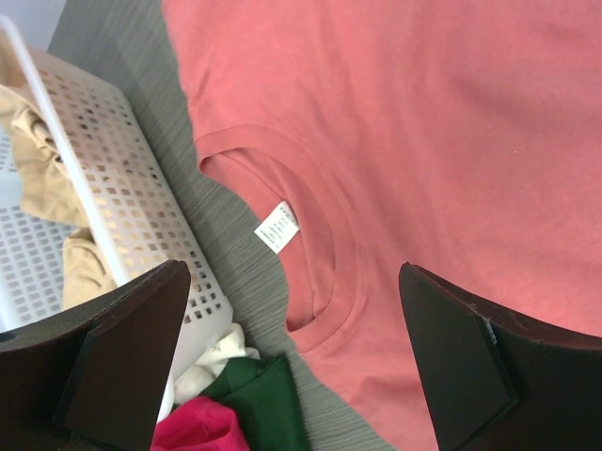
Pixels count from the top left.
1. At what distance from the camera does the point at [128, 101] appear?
approx. 38.6 centimeters
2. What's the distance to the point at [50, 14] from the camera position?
approx. 43.5 centimeters
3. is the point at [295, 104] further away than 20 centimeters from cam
yes
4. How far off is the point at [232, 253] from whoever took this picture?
approx. 33.1 centimeters
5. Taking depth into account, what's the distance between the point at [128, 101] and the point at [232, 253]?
approx. 20.5 centimeters
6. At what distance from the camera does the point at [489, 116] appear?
approx. 20.4 centimeters
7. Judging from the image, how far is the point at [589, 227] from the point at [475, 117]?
approx. 8.2 centimeters
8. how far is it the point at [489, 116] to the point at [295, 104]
approx. 13.2 centimeters
